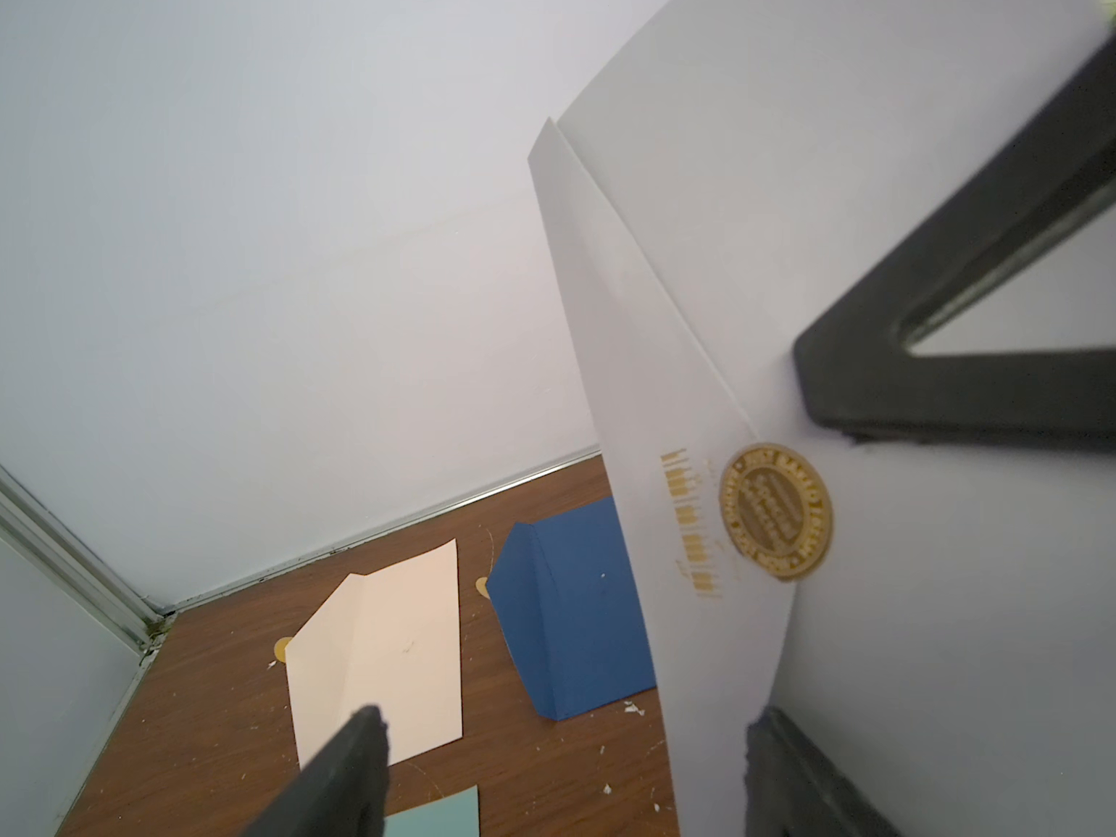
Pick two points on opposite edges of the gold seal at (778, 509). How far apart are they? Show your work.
True span ≈ 2.1 cm
Edge pixels: (724, 471), (830, 547)
Span in the image = √((830 - 724)² + (547 - 471)²) = 130 px
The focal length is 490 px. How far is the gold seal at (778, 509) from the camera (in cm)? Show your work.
Depth = focal length × true span / span in the image = 490 × 2.1 / 130 = 7.9 cm
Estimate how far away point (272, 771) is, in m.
0.397
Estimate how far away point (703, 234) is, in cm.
9.9
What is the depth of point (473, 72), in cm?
43.4
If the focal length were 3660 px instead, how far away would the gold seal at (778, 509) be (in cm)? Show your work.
Depth = focal length × true span / span in the image = 3660 × 2.1 / 130 = 59.1 cm
